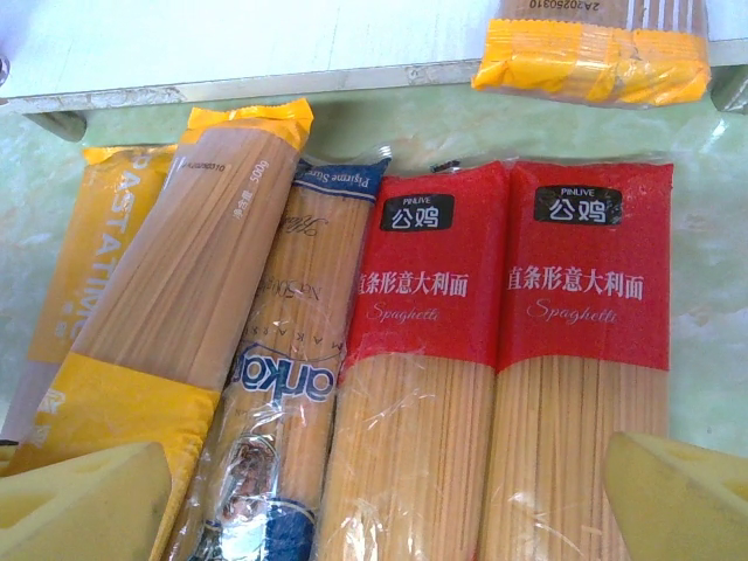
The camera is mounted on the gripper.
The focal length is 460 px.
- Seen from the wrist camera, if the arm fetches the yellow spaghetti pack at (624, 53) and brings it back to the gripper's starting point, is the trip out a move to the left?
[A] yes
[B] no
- [B]
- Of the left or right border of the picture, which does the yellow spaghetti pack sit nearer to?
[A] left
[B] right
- [B]
